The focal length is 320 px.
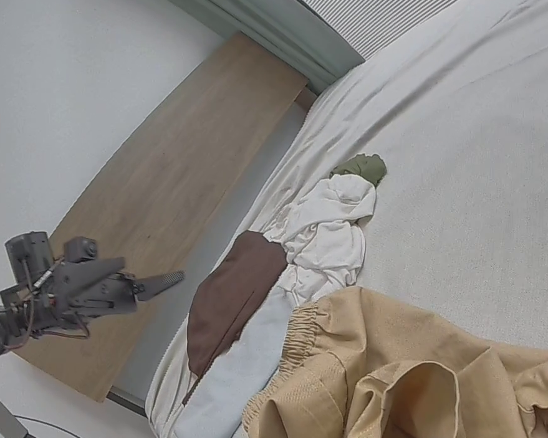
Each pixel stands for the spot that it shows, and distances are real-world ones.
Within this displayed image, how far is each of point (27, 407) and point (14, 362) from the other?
14.7 cm

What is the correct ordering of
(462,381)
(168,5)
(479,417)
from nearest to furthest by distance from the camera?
(479,417)
(462,381)
(168,5)

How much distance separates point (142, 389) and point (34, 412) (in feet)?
1.217

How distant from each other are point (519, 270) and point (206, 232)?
3.248 ft

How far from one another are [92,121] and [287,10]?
84.5 centimetres

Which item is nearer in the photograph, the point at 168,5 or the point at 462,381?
the point at 462,381

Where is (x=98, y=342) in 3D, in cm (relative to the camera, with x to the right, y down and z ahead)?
(-52.0, 34.6, 82.8)

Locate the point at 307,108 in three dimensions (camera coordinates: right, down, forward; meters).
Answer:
(0.155, -0.518, 1.508)

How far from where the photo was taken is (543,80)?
338 mm

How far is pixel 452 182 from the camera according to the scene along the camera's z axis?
0.378 meters

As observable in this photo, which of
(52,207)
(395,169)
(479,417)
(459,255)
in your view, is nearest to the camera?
(479,417)

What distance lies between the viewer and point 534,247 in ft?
0.761

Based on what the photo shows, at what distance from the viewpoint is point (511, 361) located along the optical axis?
16.7 cm

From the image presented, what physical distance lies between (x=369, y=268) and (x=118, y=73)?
1.214m

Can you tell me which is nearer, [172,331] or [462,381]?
[462,381]

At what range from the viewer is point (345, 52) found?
1.278 metres

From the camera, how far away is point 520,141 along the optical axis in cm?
31.7

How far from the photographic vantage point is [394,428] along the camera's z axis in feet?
0.652

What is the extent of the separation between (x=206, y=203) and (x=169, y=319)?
0.405 metres

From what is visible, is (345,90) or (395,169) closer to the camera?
(395,169)

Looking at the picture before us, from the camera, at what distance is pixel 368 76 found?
1.039m

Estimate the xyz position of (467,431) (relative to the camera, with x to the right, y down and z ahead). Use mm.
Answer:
(110, 113, 137)

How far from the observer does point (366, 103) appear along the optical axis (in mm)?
842
